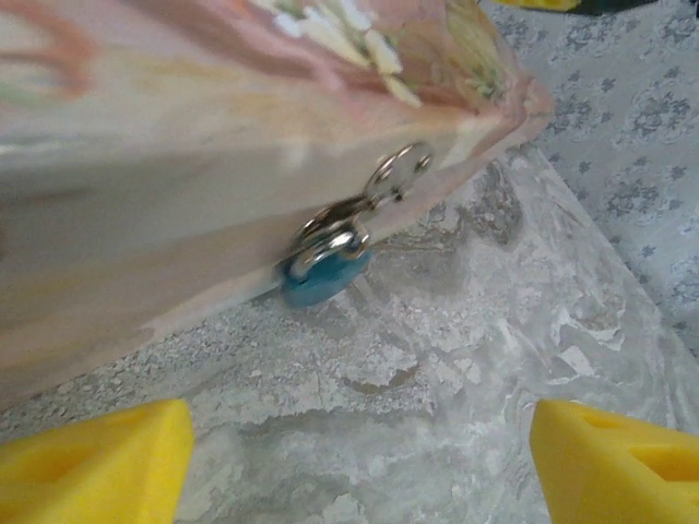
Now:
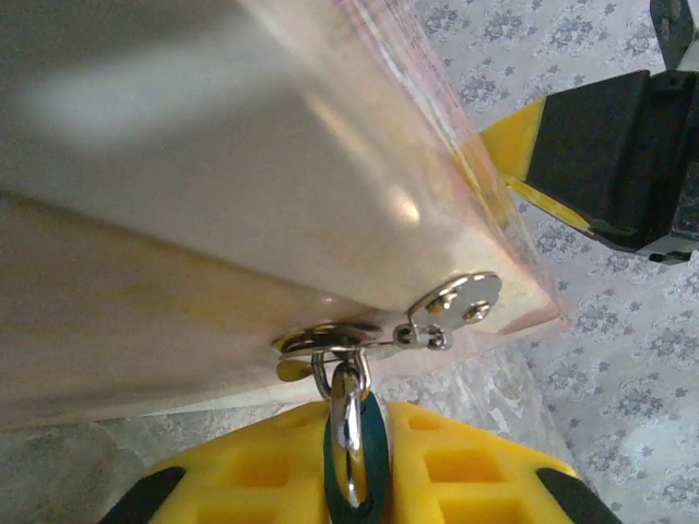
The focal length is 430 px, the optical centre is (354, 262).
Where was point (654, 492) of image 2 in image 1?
out of view
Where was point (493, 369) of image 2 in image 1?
[570, 297]
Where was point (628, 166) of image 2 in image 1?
out of view
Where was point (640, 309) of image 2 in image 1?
out of view
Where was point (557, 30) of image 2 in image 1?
out of view
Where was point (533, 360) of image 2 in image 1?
[648, 272]
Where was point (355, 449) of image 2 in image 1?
moved
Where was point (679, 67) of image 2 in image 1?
out of view
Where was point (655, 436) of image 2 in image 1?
out of view
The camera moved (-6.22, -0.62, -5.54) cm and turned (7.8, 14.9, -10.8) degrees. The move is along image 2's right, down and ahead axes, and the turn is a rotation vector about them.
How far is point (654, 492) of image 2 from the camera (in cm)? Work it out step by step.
In image 1: out of view, so can't triangulate
Estimated depth ≈ 54.0 cm
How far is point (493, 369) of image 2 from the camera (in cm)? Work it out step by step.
In image 1: (570, 297)
Lens distortion: small
With the camera's turn undone = (570, 297) rotated by (-7.8, -14.9, 10.8) degrees = (433, 379)
Shift in x = 433 − 493 = -60 px
Pixels from centre = 433 − 354 = 79 px
Depth = (focal length × move right − pixels from centre × move ahead) / shift = (430 × (-6.22) − 79 × (-5.54)) / (-60) = (-2674.6 − (-437.66)) / (-60) = -2236.94 / (-60) = 37.3 cm
